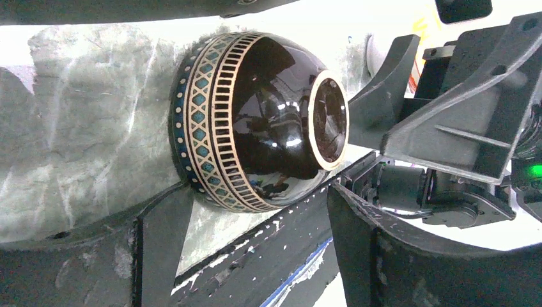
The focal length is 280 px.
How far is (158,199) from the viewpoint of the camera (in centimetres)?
11.4

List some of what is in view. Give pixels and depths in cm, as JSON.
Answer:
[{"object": "bowl", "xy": [256, 121], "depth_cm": 12.4}]

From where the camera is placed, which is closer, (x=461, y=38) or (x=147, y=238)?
(x=147, y=238)

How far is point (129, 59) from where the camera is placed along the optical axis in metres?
0.124

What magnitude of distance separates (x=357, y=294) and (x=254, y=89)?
9.2cm

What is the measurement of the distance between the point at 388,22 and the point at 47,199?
19.15 inches

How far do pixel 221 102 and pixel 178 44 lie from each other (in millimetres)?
47

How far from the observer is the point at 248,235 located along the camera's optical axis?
0.655 feet

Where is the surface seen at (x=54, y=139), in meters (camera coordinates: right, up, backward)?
(-0.082, 0.006, -0.103)

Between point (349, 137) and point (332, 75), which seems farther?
point (349, 137)

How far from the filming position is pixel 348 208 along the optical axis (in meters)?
0.108

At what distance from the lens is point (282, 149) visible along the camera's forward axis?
0.419 ft

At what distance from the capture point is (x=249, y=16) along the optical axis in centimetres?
18.3

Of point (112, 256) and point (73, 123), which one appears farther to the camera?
point (73, 123)

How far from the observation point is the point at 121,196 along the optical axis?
0.125 meters

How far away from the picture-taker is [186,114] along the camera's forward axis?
5.10 inches

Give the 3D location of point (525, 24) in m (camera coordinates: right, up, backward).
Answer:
(0.148, 0.076, -0.160)

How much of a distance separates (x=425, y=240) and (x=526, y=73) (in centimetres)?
15.4
